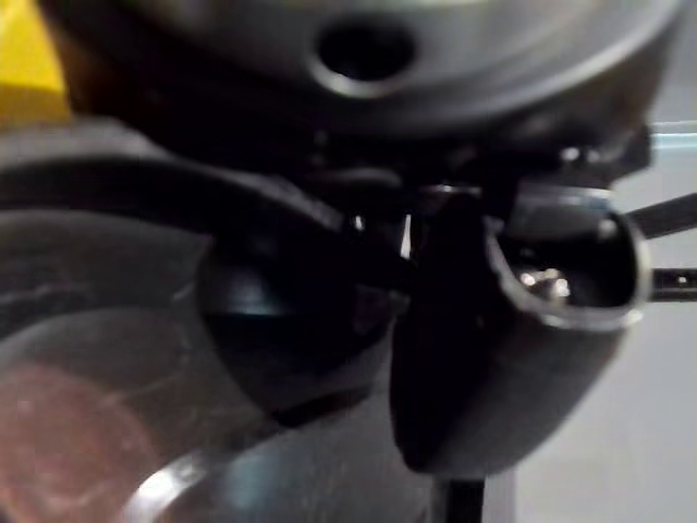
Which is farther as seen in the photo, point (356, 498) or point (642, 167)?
point (356, 498)

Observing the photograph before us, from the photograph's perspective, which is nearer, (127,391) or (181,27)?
(181,27)

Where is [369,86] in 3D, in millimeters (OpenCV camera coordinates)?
(1, -27, 45)

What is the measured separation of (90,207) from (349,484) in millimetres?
103

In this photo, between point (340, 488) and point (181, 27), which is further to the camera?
point (340, 488)

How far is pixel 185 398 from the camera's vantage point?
0.237 feet

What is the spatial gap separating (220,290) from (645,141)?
8.4 cm

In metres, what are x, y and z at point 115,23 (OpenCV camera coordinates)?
(-0.031, -0.032, 0.039)

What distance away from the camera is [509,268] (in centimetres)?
4.7

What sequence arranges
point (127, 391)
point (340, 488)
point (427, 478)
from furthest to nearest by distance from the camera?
point (427, 478) > point (340, 488) > point (127, 391)

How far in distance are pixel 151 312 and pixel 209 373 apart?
19 millimetres

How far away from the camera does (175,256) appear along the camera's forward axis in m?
0.065

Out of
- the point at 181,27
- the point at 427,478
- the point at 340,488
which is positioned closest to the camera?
the point at 181,27

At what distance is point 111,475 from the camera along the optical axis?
0.063 m

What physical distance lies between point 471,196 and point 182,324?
0.064 metres

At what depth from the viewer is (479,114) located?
47 mm

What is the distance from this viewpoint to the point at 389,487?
0.125m

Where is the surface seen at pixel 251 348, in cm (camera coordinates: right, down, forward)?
(-2.7, 1.6, 7.8)

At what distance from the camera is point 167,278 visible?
0.066 meters

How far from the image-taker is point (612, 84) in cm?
4.6

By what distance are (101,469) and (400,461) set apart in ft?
0.317

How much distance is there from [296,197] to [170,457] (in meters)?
0.062

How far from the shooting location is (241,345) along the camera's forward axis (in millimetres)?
78
